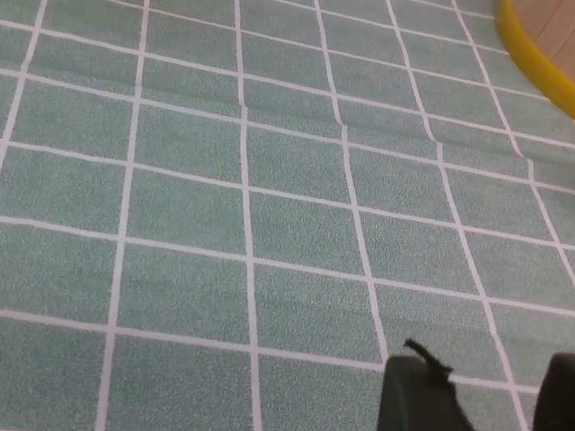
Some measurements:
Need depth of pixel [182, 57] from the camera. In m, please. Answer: 0.342 m.
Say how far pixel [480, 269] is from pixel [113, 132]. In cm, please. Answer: 15.8 cm.
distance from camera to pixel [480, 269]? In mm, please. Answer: 307 mm.
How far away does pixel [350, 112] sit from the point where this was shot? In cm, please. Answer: 35.6 cm.
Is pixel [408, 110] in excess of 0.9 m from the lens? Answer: No.
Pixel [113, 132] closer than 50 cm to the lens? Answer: Yes.
